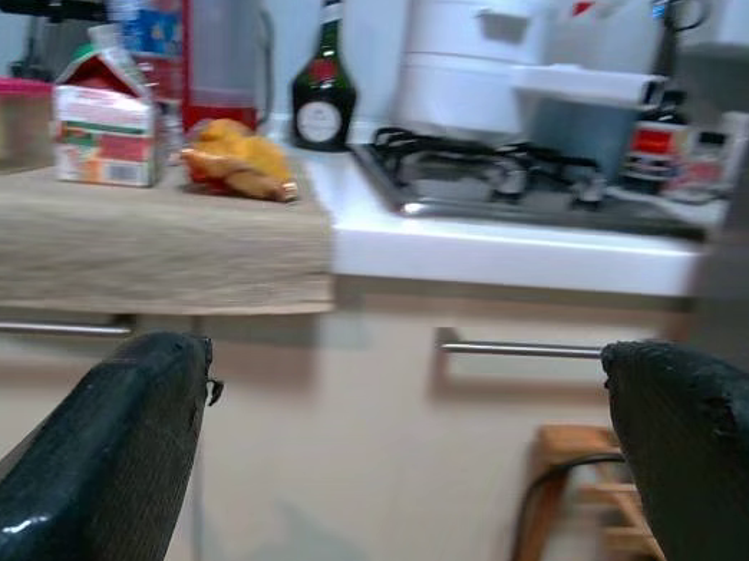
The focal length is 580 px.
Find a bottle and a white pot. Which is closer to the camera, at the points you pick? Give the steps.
Bottle: at (323, 88), depth: about 82.2 cm
White pot: at (491, 23), depth: about 69.7 cm
Comparison: 69.7 < 82.2
Answer: white pot
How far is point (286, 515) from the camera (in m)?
0.512
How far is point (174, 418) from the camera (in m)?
0.083
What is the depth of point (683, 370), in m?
0.080
